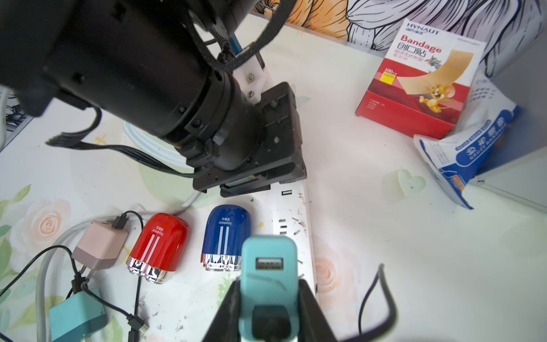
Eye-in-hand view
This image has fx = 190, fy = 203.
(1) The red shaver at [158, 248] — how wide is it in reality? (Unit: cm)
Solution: about 5.3 centimetres
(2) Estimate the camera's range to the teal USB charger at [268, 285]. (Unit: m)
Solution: about 0.074 metres
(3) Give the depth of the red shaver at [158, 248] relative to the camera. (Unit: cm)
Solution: about 21.7 centimetres
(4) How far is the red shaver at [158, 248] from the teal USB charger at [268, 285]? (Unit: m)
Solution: about 0.192 metres
